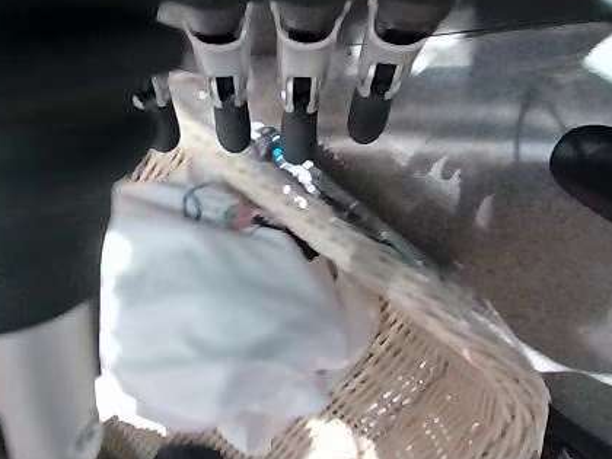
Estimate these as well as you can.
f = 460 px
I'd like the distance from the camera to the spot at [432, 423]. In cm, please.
27.1 centimeters.
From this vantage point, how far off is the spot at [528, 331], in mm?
560 millimeters.
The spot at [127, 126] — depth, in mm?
62 millimeters.
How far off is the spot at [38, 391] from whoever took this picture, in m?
0.069 meters.
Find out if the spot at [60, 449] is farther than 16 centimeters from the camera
No.
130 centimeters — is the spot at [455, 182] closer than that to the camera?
Yes.
